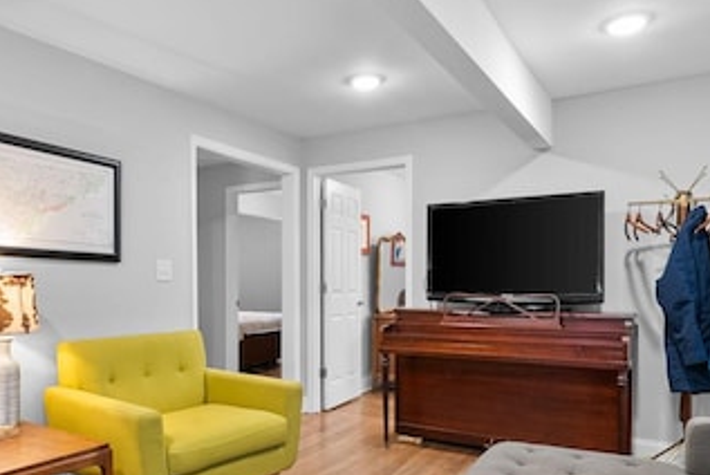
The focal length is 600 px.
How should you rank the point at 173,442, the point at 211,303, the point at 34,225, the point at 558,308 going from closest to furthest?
the point at 173,442, the point at 34,225, the point at 558,308, the point at 211,303

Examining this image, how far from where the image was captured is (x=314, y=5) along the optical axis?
2617 millimetres

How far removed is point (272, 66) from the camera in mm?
3306

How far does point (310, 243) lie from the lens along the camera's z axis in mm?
4821

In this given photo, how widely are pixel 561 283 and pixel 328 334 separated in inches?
73.9

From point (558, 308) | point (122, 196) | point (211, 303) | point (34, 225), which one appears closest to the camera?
point (34, 225)

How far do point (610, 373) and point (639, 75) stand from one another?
172 centimetres

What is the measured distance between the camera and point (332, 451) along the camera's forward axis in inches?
148

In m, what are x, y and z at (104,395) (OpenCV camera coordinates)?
(-1.14, 0.71, 2.58)

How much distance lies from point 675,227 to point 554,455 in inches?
83.1

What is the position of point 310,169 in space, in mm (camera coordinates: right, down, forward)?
(-396, -544, 4909)

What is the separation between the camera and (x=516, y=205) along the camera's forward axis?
400 cm

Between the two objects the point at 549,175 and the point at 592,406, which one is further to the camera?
the point at 549,175

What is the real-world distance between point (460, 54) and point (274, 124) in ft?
7.42

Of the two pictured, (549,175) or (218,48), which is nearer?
(218,48)

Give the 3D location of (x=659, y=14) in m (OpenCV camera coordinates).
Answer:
(1.33, -0.99, 2.96)

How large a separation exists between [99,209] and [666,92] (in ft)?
11.1

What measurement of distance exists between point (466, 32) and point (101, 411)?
2071 mm

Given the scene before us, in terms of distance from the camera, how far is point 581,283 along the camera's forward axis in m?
3.80

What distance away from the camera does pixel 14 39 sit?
2687 mm

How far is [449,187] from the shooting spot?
14.6ft

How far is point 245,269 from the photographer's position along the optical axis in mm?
8583
